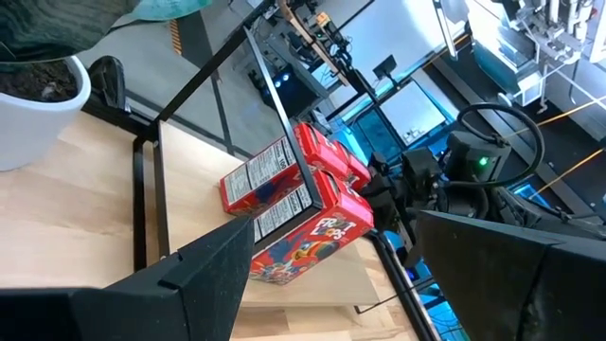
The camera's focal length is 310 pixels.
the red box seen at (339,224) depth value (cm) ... 26.3
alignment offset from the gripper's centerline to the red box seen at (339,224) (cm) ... right: 1.9, down: 7.6
